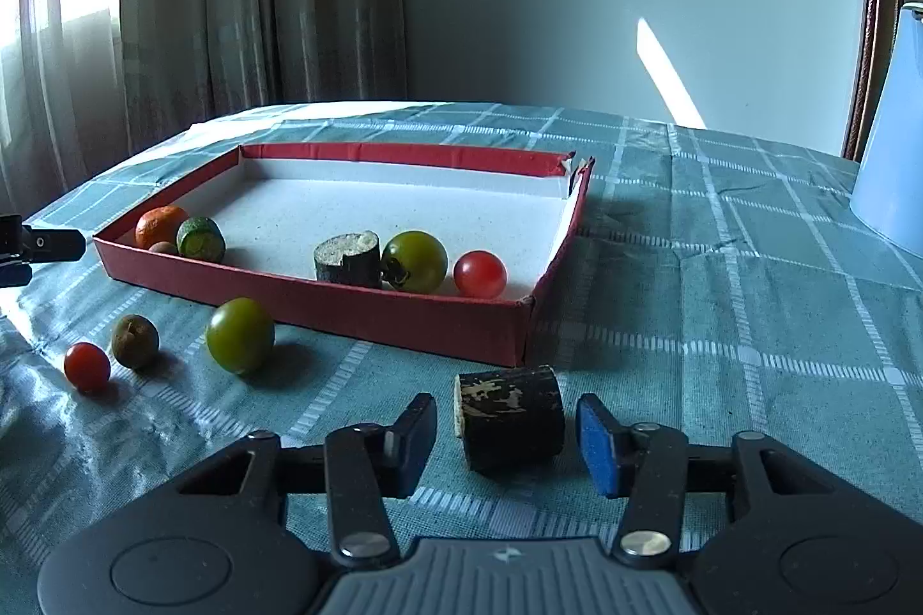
- To get the dark cylindrical chunk at <511, 417> sliding toward the brown fruit at <134, 341>, which side of it do I hit, right or left, camera view?
- right
- If the brown fruit at <134, 341> were exchanged with the green tomato at <418, 259>, would the brown fruit at <134, 341> have to travel leftward in the camera's view?
- no
- Which is nearer to bumping into the bottom border of the picture: the dark cylindrical chunk at <511, 417> or the green tomato at <418, 259>?
- the dark cylindrical chunk
- Going from the bottom of the image toward the top, which do you get to later: the green tomato at <418, 259> or the dark cylindrical chunk at <511, 417>?
- the green tomato
